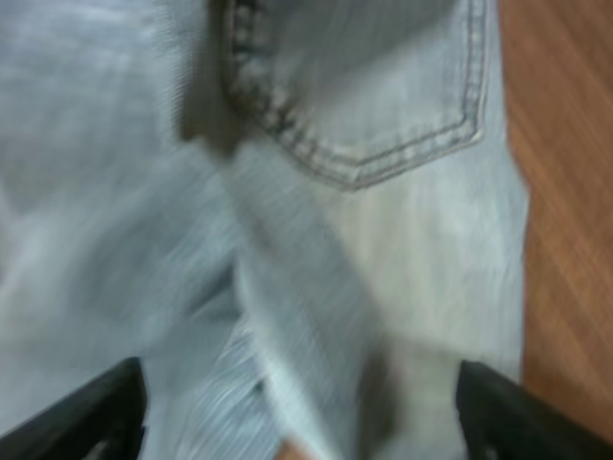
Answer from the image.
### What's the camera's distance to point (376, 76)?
194 millimetres.

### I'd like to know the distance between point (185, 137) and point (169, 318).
84 millimetres.

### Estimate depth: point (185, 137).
196 millimetres.

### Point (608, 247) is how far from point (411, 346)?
96 millimetres.

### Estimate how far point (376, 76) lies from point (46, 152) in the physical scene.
163 millimetres.

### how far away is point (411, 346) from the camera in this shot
177 millimetres.

